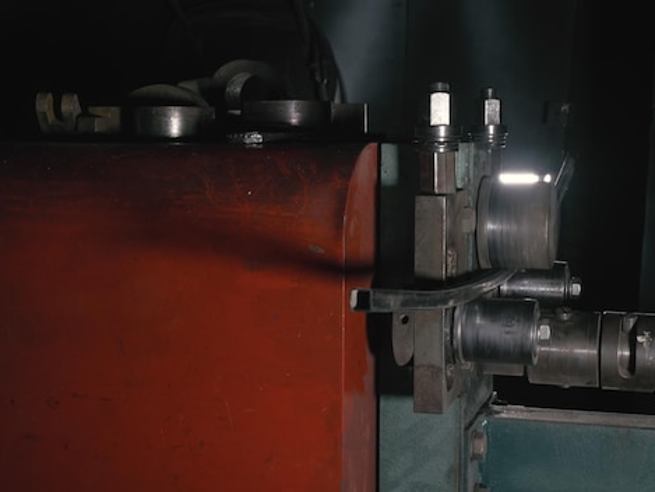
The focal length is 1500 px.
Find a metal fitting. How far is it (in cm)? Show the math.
Location: (439, 120)
Opposite edges: (437, 151), (440, 83)
Size in the image = √((440 − 437)² + (151 − 83)²) = 68 px
True size ≈ 10.9 cm
Depth = focal length × true size ÷ size in the image = 1500 × 10.9 ÷ 68 = 240.4 cm
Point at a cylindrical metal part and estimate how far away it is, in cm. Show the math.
Location: (517, 225)
Opposite edges: (510, 185), (523, 267)
Size in the image = √((523 − 510)² + (267 − 185)²) = 83 px
True size ≈ 13.7 cm
Depth = focal length × true size ÷ size in the image = 1500 × 13.7 ÷ 83 = 247.6 cm
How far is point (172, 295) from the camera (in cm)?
247.6
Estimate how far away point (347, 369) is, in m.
2.396
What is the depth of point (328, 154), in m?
2.451
